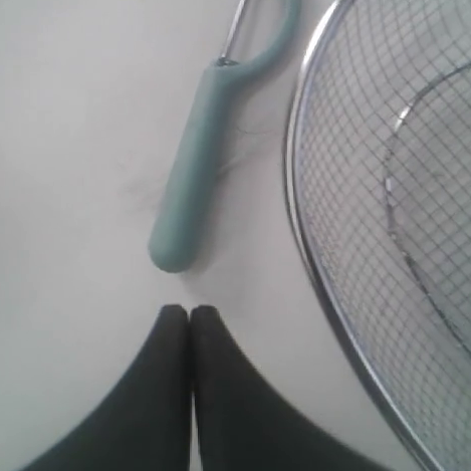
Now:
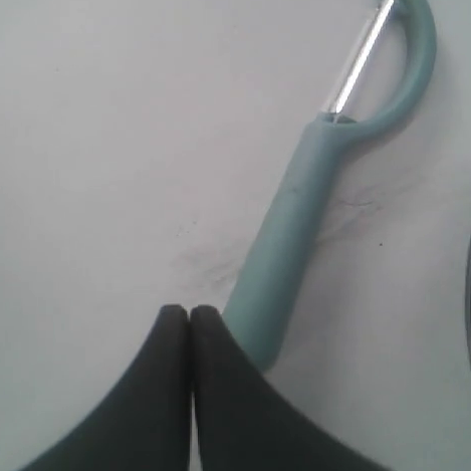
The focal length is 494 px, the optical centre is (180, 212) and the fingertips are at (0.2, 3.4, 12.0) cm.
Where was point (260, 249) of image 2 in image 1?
[173, 173]
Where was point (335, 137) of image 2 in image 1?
[223, 78]
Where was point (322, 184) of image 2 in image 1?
[216, 117]
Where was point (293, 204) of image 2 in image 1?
[195, 136]
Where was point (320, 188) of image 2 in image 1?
[215, 120]
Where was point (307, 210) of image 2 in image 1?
[205, 139]
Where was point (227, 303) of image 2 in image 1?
[155, 223]
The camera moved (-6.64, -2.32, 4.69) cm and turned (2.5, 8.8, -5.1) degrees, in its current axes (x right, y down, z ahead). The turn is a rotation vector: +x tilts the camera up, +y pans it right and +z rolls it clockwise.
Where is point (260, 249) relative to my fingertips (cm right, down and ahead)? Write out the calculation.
Same point in image 1: (173, 173)
Lens distortion: small
Without the rotation = (173, 173) rotated by (-2.5, -8.8, 5.1) degrees = (99, 190)
Disparity in x = 99 − 260 = -161 px
Pixels from centre = 99 − 180 = -81 px
Depth = (focal length × move right − pixels from centre × move ahead) / disparity = (494 × (-6.64) − (-81) × 4.69) / (-161) = (-3280.16 − (-379.89)) / (-161) = -2900.27 / (-161) = 18.0 cm
Right of the camera = (x − centre x) × depth / focal length = (260 − 180) × 18.0 / 494 = 2.9 cm
Down from the camera = (y − centre y) × depth / focal length = (249 − 212) × 18.0 / 494 = 1.3 cm
From the fingertips = (right, down, depth) − fingertips = (2.9, 1.3, 18.0) − (0.2, 3.4, 12.0) = (2.7, -2.1, 6.0) cm
Between the fingers? no
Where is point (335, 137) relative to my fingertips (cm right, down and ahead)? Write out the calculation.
Same point in image 1: (223, 78)
Lens distortion: small
Without the rotation = (223, 78) rotated by (-2.5, -8.8, 5.1) degrees = (158, 102)
Disparity in x = 158 − 335 = -177 px
Pixels from centre = 158 − 180 = -22 px
Depth = (focal length × move right − pixels from centre × move ahead) / disparity = (494 × (-6.64) − (-22) × 4.69) / (-177) = (-3280.16 − (-103.18)) / (-177) = -3176.98 / (-177) = 17.9 cm
Right of the camera = (x − centre x) × depth / focal length = (335 − 180) × 17.9 / 494 = 5.6 cm
Down from the camera = (y − centre y) × depth / focal length = (137 − 212) × 17.9 / 494 = -2.7 cm
From the fingertips = (right, down, depth) − fingertips = (5.6, -2.7, 17.9) − (0.2, 3.4, 12.0) = (5.4, -6.1, 5.9) cm
Between the fingers? no
